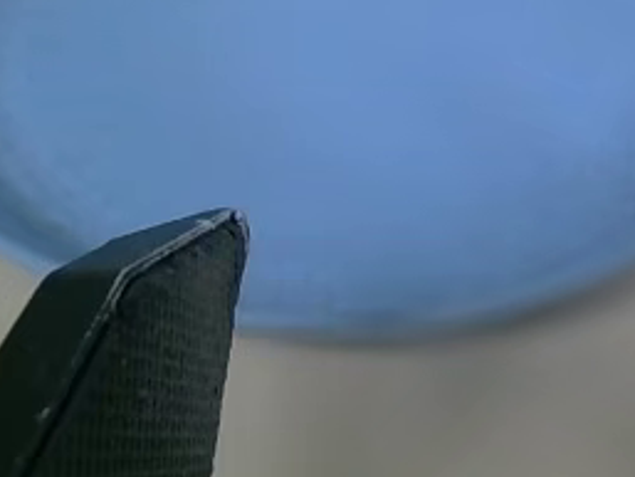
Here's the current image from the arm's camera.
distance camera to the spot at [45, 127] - 19.9 centimetres
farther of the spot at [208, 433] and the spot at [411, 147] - the spot at [411, 147]
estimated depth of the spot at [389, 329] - 15.9 centimetres
